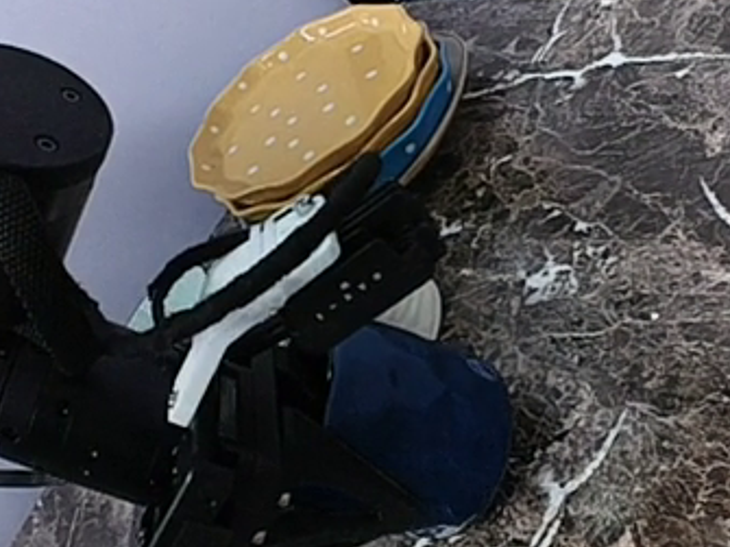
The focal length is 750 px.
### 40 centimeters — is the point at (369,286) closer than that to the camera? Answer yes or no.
yes

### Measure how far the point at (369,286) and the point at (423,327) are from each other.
~20.2 centimeters

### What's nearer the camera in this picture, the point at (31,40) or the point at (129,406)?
the point at (129,406)

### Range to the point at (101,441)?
~21.5 centimeters

